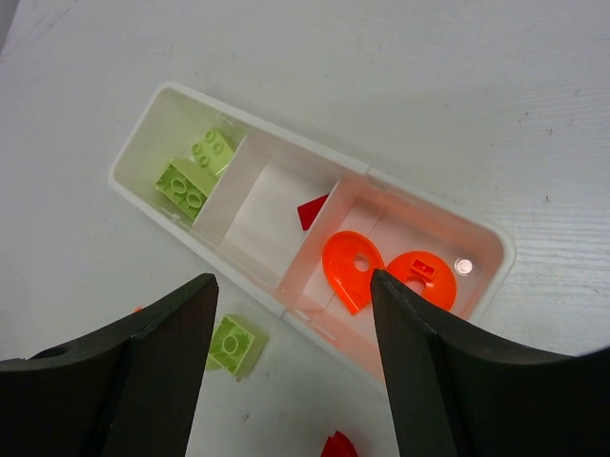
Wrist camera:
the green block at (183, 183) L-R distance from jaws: Left 9.0 cm
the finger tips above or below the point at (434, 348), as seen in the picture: Above
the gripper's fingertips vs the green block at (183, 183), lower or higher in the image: Lower
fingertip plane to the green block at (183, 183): 13.5 cm
